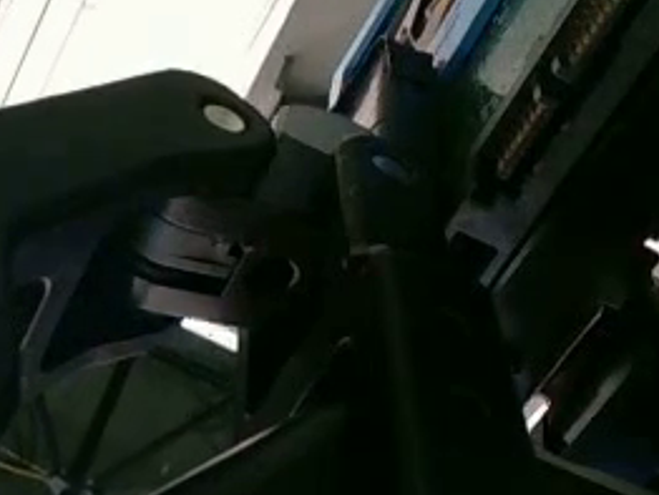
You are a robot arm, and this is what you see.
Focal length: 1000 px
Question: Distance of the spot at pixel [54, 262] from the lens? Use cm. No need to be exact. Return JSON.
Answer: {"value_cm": 9}

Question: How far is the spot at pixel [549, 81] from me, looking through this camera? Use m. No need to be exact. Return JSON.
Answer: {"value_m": 0.12}

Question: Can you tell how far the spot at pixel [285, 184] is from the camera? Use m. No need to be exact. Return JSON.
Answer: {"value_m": 0.12}

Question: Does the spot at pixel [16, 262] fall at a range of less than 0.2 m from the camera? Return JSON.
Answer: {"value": true}

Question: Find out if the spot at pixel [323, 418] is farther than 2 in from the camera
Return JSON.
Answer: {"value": true}

